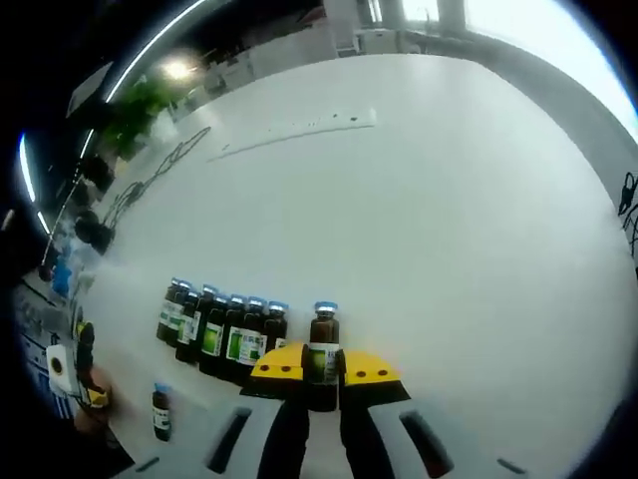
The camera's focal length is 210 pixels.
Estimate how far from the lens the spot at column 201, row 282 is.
Around 185 mm.

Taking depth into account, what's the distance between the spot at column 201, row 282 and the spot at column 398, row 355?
Around 190 mm.

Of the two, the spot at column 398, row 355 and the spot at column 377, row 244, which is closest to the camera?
The spot at column 398, row 355.

